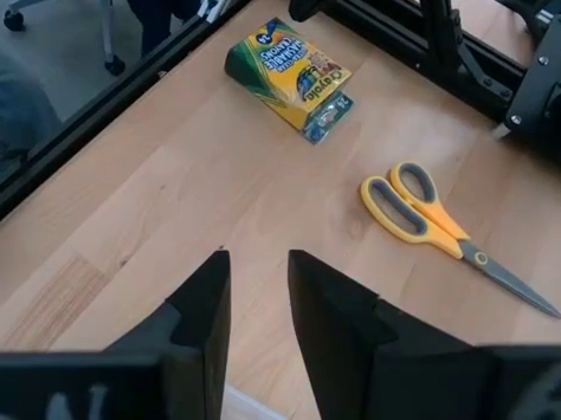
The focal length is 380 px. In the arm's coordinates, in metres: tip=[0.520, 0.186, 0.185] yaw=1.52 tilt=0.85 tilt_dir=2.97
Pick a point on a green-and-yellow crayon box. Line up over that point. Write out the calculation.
Green-and-yellow crayon box: at (275, 63)
Spot straight below the gripper: (207, 349)
Error right in the image: about 0.050 m
Error up in the image: about 0.243 m
Image right, in the arm's axes = (cos(yaw), sin(yaw)) = (cos(1.52), sin(1.52)) = (0.051, 0.999)
Image up, in the arm's axes = (-sin(yaw), cos(yaw)) = (-0.999, 0.051)
Move = error right * image right + error up * image up = 0.050 * (0.051, 0.999) + 0.243 * (-0.999, 0.051) = (-0.240, 0.062) m
Goal = tip + move = (0.520, 0.186) + (-0.240, 0.062) = (0.280, 0.248) m
Length of the move = sqrt((-0.240)^2 + 0.062^2) = 0.248 m
Lined up before moving (within 0.02 m)? 0.248 >= 0.02, so no
